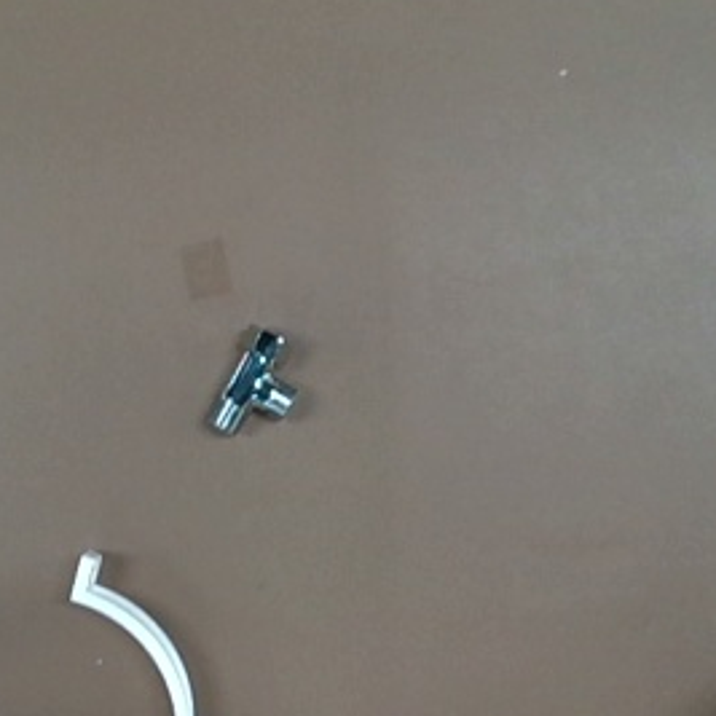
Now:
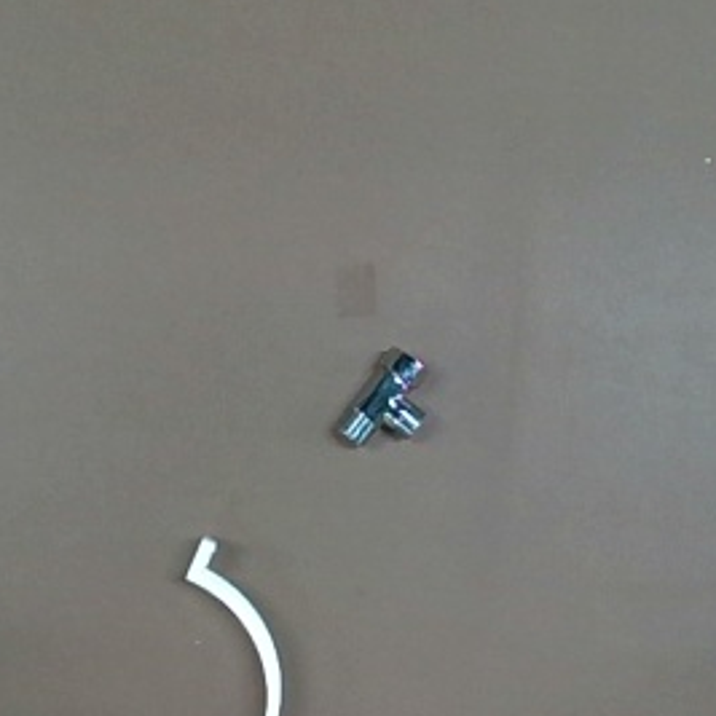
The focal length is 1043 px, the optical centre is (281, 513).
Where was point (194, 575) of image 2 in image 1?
[79, 594]
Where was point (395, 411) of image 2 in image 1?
[263, 392]
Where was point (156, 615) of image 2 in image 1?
[50, 640]
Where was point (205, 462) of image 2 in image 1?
[75, 474]
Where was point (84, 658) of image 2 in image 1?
out of view
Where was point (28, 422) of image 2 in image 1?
out of view
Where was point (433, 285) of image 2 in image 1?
[287, 252]
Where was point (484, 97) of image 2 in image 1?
[311, 43]
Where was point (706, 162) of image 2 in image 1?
[560, 76]
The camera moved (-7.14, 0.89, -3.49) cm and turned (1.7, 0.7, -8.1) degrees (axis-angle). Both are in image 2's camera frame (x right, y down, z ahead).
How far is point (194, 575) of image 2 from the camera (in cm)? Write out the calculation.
Same point in image 1: (79, 594)
Lens distortion: small
With the camera's turn undone = (79, 594) rotated by (-1.7, -0.7, 8.1) degrees = (54, 595)
Parallax in x = 54 − 194 = -140 px
Pixels from centre = 54 − 281 = -227 px
Depth = (focal length × move right − pixels from centre × move ahead) ÷ parallax = (1043 × (-7.14) − (-227) × (-3.49)) ÷ (-140) = (-7447.02 − 792.23) ÷ (-140) = -8239.25 ÷ (-140) = 58.9 cm
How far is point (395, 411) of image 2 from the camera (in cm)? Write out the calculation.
Same point in image 1: (263, 392)
Lens distortion: small
With the camera's turn undone = (263, 392) rotated by (-1.7, -0.7, 8.1) degrees = (265, 421)
Parallax in x = 265 − 395 = -130 px
Pixels from centre = 265 − 281 = -16 px
Depth = (focal length × move right − pixels from centre × move ahead) ÷ parallax = (1043 × (-7.14) − (-16) × (-3.49)) ÷ (-130) = (-7447.02 − 55.84) ÷ (-130) = -7502.86 ÷ (-130) = 57.7 cm
